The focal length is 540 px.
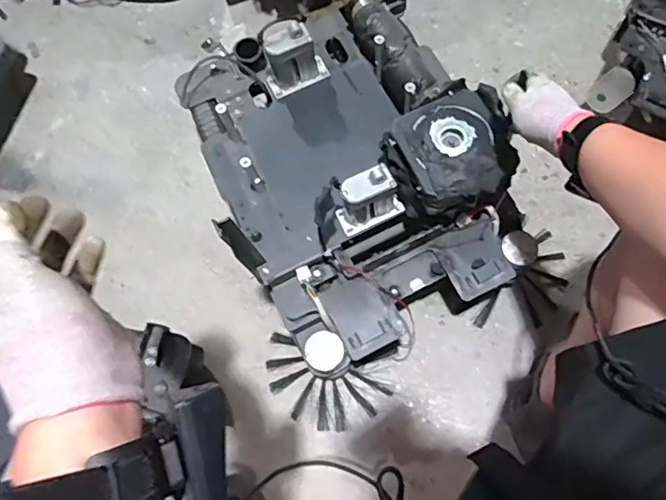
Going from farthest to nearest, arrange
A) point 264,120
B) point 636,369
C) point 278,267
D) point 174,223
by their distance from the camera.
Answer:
point 174,223 → point 264,120 → point 278,267 → point 636,369

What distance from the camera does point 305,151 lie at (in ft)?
2.840

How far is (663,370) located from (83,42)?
1231 millimetres

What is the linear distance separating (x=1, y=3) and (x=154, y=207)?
24.77 inches

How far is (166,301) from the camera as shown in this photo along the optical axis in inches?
38.84

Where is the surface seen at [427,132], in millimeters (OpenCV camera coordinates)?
(131, -164, 737)

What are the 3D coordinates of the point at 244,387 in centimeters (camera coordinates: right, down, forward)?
(-14.6, 22.8, 94.3)

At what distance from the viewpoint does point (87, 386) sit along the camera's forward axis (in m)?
0.282

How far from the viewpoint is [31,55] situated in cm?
118.3

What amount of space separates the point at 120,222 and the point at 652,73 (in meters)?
0.992

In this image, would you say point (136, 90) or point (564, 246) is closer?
point (564, 246)

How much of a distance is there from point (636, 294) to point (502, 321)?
41.6 cm

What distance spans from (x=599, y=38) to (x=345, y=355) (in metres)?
0.831

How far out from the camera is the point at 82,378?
28.1 cm

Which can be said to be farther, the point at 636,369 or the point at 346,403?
the point at 346,403

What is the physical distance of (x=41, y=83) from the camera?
45.73 inches

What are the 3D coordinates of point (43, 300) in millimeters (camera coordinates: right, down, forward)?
(-143, 24, 284)

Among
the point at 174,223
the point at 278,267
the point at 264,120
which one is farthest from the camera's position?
the point at 174,223

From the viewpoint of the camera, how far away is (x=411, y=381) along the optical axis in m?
0.914

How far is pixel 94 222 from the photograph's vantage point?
105.2cm

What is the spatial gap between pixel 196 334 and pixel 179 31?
66.7 centimetres

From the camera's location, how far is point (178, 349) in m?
0.797

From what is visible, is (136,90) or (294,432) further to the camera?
(136,90)
